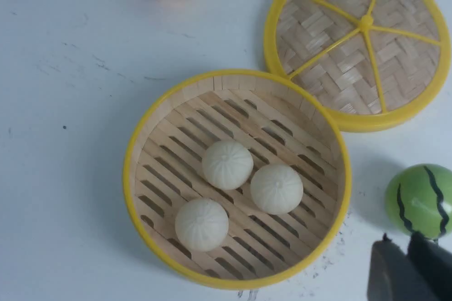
Width-wise, the basket at 245,106 comes in at 0.217 meters.
